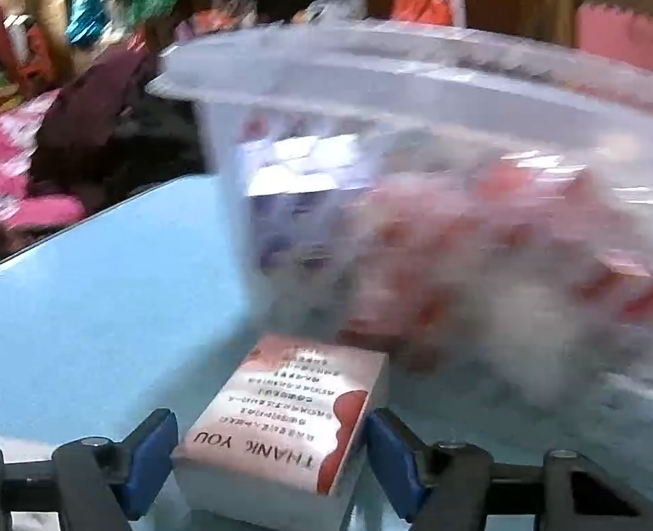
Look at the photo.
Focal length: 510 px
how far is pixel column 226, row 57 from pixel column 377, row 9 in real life roughly 242.5 cm
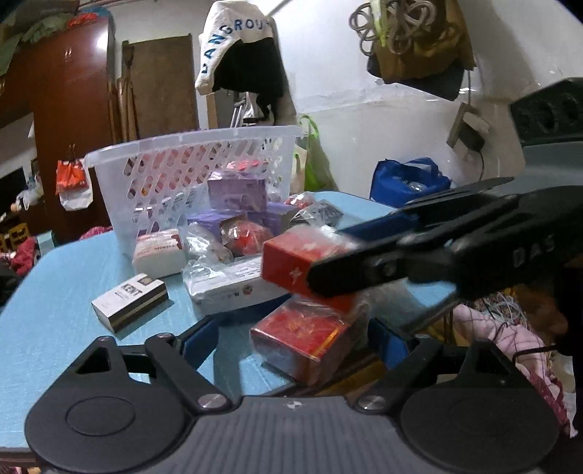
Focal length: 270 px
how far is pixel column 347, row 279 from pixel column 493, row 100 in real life roughly 71.7 cm
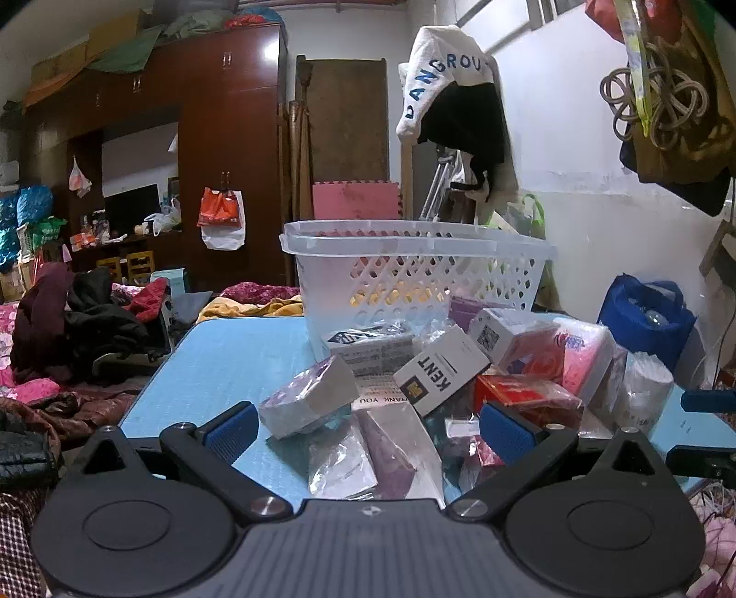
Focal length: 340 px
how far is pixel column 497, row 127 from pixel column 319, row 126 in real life roughly 182.0 cm
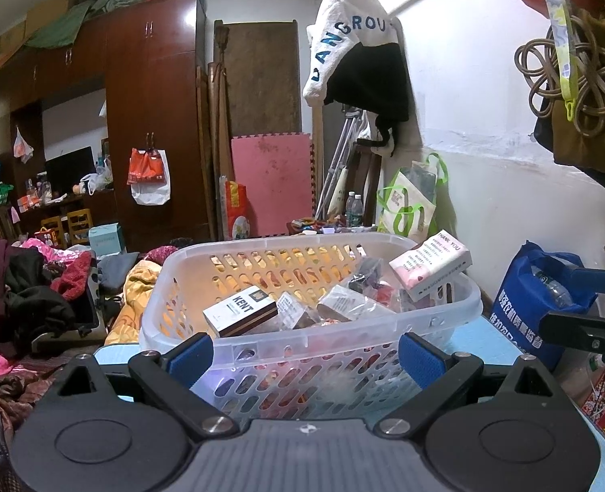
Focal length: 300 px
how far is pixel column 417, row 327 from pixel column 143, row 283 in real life roughly 111.9 cm
